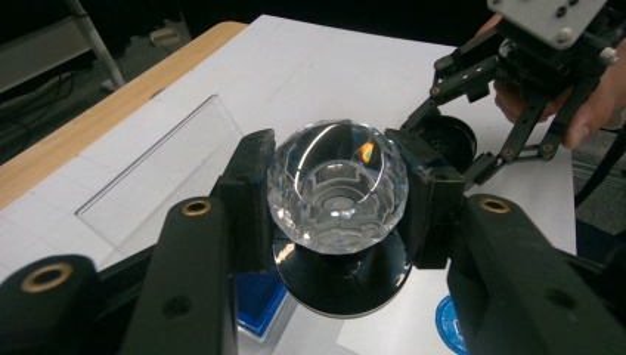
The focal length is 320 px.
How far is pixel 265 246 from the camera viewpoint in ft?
0.284

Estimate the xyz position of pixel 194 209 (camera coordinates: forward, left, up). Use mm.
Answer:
(80, 30, -8)

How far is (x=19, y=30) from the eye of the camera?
1.320 meters

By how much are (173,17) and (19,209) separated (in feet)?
7.493

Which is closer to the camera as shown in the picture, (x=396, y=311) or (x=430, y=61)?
(x=396, y=311)

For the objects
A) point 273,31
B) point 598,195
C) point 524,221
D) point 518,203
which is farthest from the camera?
point 598,195

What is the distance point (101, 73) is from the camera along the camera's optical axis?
180.4cm

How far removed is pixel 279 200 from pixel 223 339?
0.046 m

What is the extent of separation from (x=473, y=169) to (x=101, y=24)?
7.083 ft

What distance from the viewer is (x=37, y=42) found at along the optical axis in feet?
4.521

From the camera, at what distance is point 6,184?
0.364 meters

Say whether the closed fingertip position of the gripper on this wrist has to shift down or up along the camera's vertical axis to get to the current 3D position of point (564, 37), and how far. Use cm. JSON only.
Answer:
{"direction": "up", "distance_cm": 6.6}

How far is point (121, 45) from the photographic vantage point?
6.273 feet

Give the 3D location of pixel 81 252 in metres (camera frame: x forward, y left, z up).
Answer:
(0.280, 0.204, -0.065)

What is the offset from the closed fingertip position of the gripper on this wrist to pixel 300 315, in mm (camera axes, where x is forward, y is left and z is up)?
(129, 14, -107)

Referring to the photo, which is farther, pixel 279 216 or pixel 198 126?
pixel 198 126

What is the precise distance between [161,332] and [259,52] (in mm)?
511

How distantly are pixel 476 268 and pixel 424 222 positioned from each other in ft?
0.054

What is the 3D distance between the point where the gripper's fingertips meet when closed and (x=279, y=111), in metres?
0.308

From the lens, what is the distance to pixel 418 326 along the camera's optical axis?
228mm

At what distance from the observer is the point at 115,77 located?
1.630m

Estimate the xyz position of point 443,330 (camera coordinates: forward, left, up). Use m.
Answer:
(0.225, -0.092, -0.108)

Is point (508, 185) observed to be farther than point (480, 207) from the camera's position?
Yes

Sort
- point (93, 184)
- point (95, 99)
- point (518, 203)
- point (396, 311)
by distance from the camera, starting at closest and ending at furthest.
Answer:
point (396, 311), point (518, 203), point (93, 184), point (95, 99)

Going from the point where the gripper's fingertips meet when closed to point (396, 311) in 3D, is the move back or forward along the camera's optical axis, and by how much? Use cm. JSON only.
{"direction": "forward", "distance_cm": 12.8}

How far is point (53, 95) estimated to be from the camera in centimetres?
168.3

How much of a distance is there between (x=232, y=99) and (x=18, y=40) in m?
1.511
